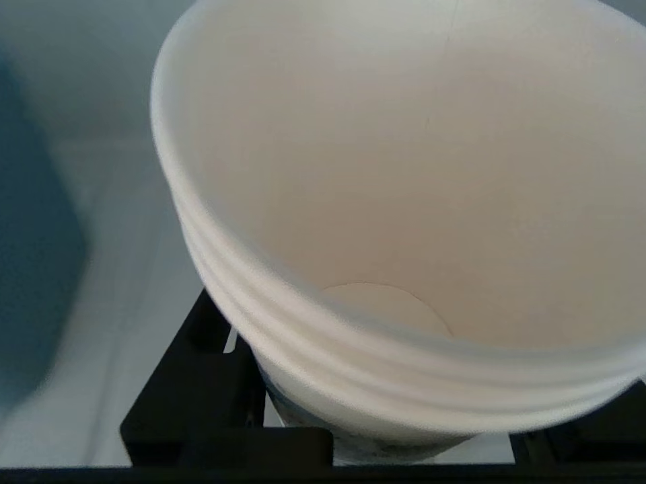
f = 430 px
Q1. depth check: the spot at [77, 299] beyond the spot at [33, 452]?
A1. yes

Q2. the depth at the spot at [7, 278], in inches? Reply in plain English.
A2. 5.4 inches or so.

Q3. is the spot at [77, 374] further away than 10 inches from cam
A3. no

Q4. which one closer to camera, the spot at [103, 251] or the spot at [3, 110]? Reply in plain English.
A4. Closer: the spot at [3, 110]

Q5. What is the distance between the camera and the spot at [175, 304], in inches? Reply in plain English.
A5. Its depth is about 6.7 inches.

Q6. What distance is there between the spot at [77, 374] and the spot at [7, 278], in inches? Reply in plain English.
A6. I'd say 1.6 inches.

